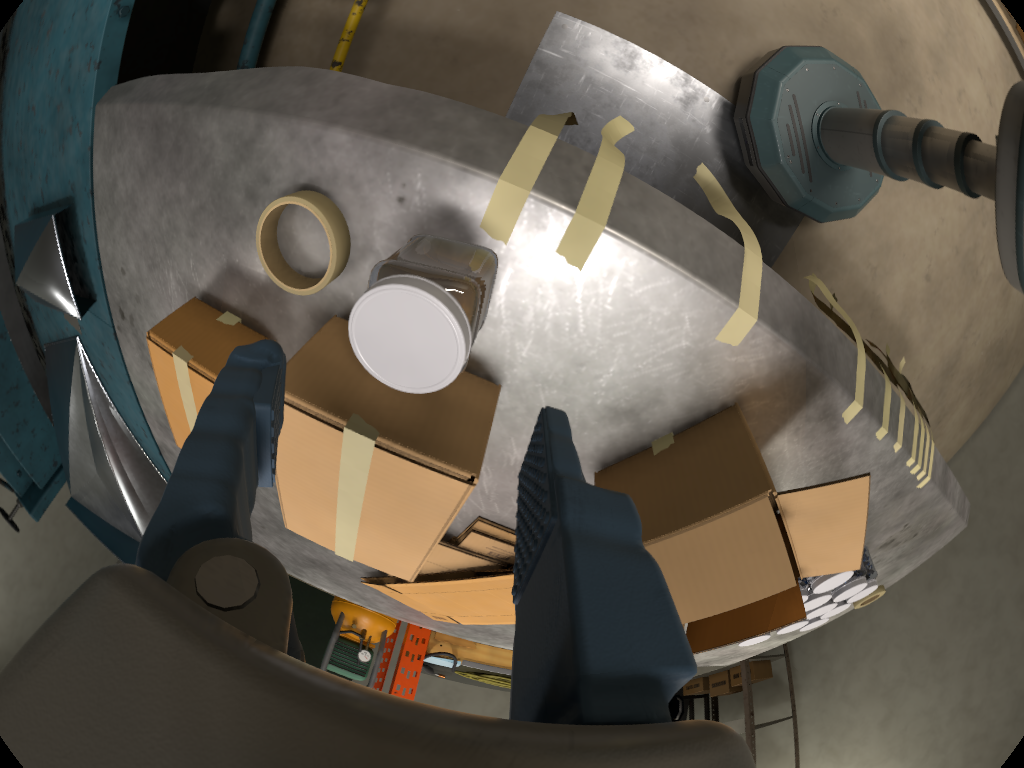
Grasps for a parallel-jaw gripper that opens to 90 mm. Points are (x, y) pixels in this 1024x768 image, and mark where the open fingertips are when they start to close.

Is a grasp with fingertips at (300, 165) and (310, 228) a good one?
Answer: Yes

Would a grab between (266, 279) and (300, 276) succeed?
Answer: No

